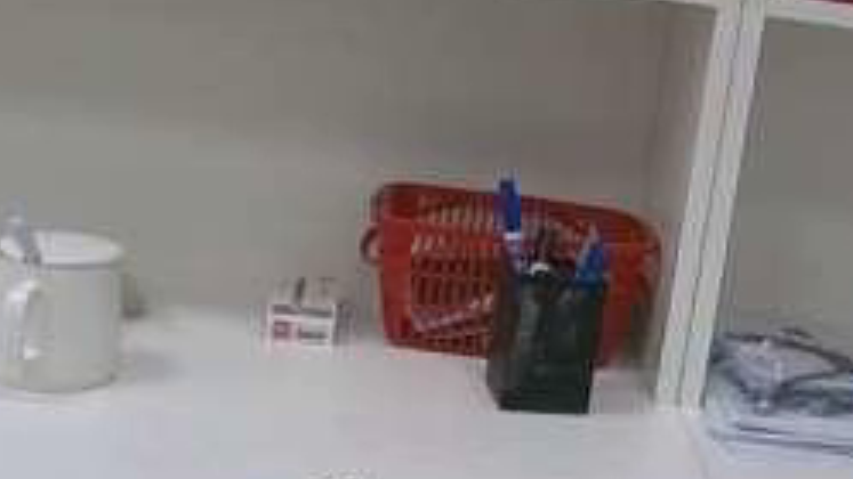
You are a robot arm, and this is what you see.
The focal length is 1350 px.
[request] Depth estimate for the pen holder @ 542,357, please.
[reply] About 104.4cm.
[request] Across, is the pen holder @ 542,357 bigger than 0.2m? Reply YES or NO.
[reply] NO.
